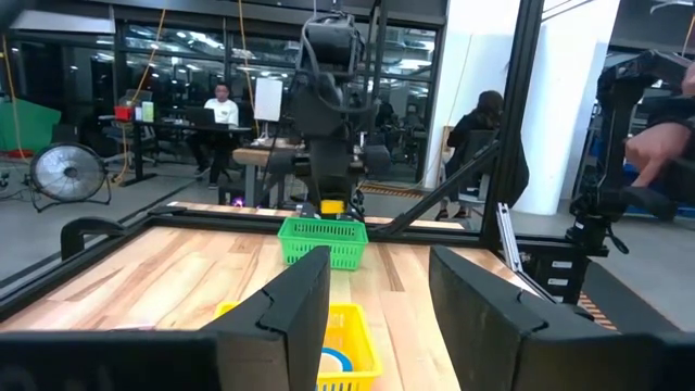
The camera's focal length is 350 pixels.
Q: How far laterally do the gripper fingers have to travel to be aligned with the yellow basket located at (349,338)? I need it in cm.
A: 1.2 cm to the left
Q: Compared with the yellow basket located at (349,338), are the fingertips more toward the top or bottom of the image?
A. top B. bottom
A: A. top
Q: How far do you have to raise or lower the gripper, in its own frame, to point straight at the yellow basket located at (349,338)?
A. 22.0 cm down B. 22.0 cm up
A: A. 22.0 cm down
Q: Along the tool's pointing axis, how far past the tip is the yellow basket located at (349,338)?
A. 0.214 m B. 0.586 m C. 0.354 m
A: A. 0.214 m
